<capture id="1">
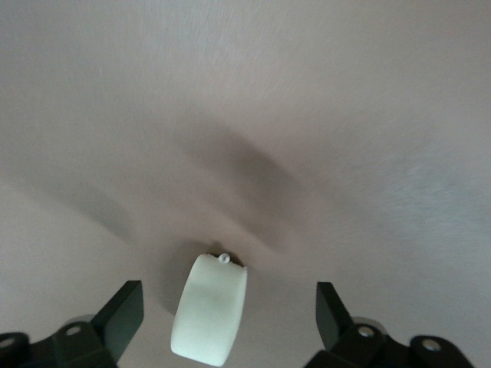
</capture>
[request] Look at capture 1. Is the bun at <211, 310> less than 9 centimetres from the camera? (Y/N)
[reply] N
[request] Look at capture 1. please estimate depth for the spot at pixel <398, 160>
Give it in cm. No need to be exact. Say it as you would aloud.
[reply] Sixteen centimetres
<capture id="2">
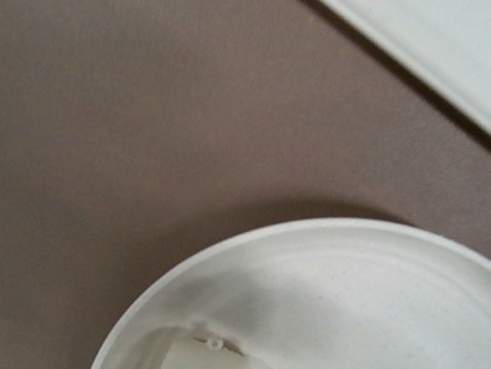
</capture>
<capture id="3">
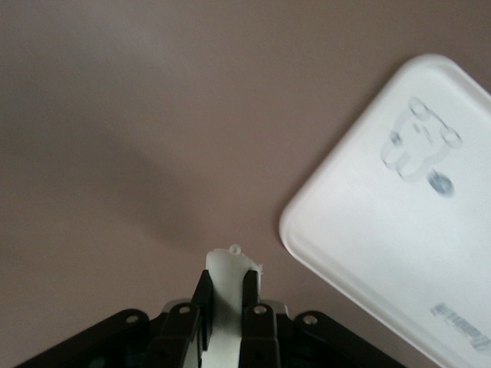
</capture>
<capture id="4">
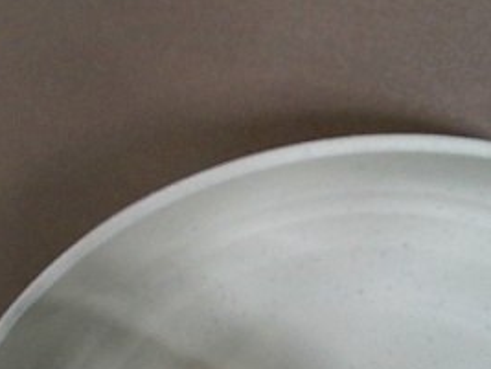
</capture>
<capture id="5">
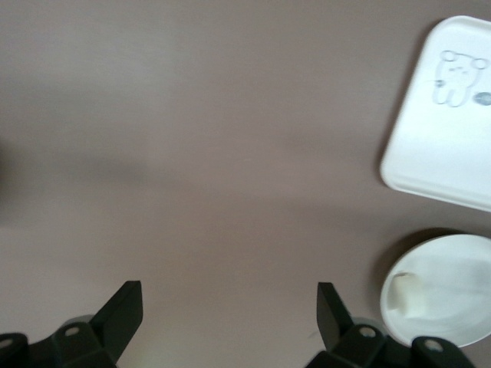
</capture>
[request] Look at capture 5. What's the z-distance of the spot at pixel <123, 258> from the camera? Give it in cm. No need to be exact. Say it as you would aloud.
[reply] Forty-six centimetres
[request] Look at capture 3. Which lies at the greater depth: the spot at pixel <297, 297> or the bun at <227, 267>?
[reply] The spot at pixel <297, 297>
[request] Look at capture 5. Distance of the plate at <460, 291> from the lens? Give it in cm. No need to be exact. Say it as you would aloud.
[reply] Forty-six centimetres
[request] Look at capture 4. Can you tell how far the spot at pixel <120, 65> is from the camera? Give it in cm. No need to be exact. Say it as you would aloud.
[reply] Sixteen centimetres
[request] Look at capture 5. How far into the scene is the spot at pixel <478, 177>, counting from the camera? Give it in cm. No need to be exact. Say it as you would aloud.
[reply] Forty-two centimetres
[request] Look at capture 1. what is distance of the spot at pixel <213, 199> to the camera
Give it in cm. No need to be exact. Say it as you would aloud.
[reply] Eighteen centimetres
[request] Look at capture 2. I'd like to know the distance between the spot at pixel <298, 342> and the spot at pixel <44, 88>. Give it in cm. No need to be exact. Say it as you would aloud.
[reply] Fourteen centimetres
